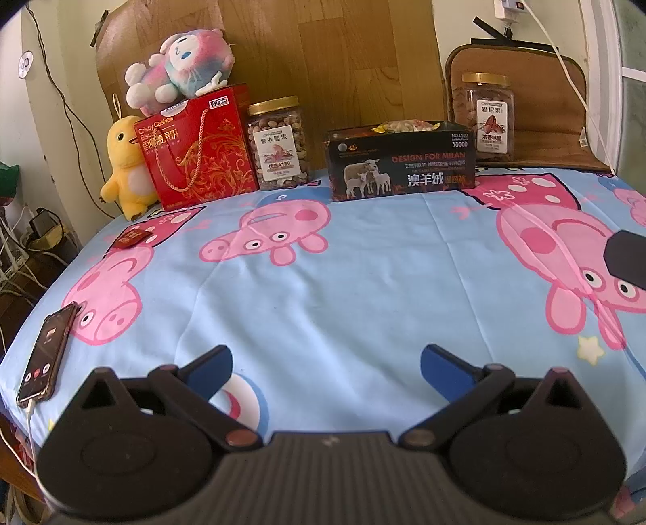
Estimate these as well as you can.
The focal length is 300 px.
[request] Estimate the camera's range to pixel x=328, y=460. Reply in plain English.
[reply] 50 millimetres from the camera.
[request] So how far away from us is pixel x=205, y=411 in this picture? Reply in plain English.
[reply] Roughly 68 millimetres.
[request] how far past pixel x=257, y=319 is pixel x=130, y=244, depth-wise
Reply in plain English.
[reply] It's 174 millimetres farther away.
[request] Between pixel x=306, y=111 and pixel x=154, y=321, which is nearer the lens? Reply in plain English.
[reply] Should be pixel x=154, y=321.
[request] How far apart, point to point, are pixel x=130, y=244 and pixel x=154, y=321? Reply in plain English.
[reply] approx 238 millimetres
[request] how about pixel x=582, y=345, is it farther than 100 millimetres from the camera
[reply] Yes.
